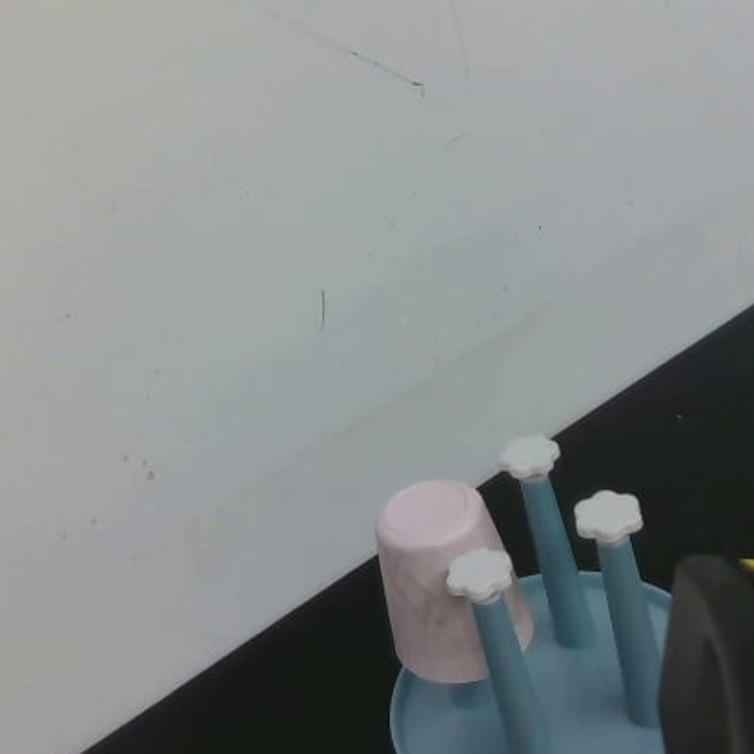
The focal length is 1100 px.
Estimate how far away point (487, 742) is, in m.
0.606
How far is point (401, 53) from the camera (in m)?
0.679
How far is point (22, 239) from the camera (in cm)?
58.6
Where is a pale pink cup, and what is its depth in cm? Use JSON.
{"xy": [434, 519], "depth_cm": 55.9}
